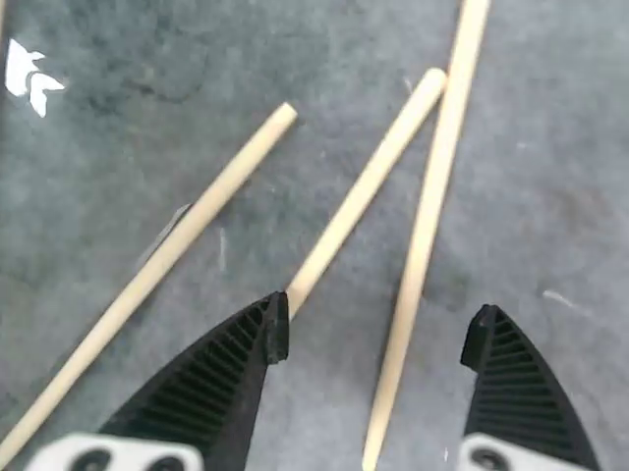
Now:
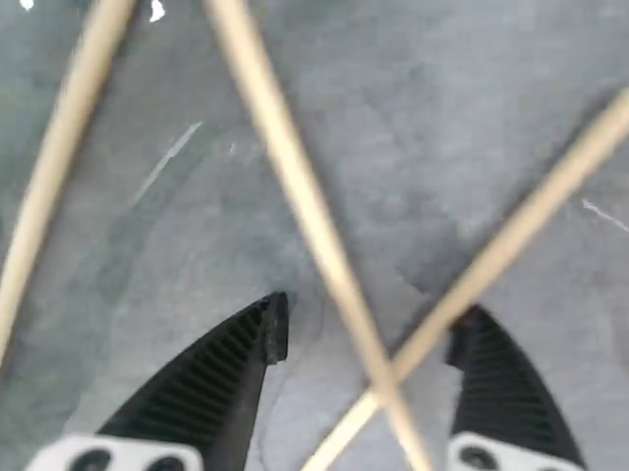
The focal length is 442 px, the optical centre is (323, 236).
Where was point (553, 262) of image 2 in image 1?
hidden
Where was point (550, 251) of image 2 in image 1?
hidden
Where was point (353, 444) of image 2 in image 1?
out of view
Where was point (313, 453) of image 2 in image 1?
out of view
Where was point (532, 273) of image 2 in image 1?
hidden
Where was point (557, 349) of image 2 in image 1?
hidden
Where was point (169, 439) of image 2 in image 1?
on the gripper
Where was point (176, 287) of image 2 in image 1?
hidden
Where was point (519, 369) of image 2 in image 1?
on the gripper
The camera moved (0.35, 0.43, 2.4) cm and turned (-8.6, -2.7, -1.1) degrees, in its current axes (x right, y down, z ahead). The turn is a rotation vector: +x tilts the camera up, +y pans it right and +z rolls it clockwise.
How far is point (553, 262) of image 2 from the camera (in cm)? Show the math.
Match in image 1: hidden, so can't triangulate
Depth ~ 11.1 cm
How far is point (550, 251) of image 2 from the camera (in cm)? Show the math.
Match in image 1: hidden, so can't triangulate
Depth ~ 11.0 cm
